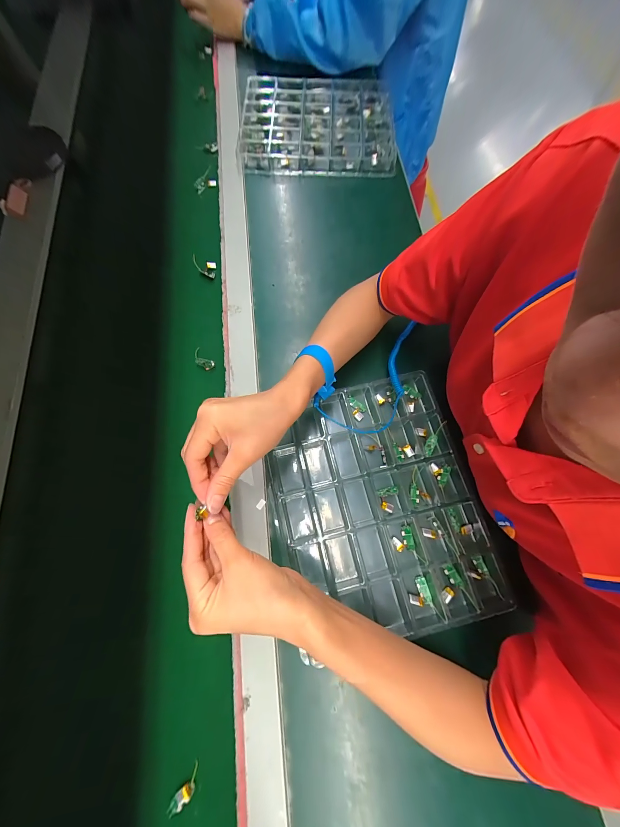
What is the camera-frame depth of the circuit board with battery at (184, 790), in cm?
29.4
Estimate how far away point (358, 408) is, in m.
0.401
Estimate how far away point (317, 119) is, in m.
0.571
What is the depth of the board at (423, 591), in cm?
33.0
